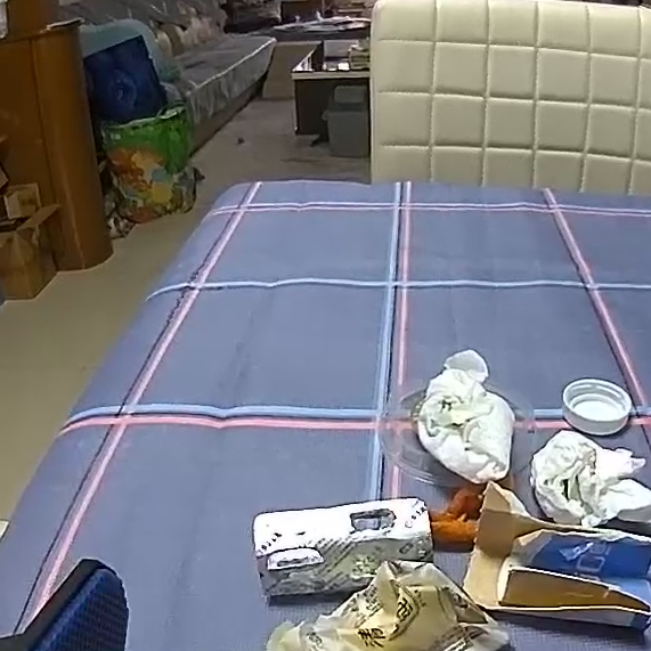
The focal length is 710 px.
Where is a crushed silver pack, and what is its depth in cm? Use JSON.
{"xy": [338, 546], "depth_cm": 28.0}
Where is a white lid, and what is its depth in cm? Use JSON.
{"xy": [596, 406], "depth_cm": 39.9}
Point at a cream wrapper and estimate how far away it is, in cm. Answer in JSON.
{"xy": [377, 643], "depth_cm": 24.1}
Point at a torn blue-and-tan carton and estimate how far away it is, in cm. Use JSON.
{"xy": [571, 569], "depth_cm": 28.2}
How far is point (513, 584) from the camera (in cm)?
27.7
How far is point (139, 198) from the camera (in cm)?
254.4
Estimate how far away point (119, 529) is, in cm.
31.6
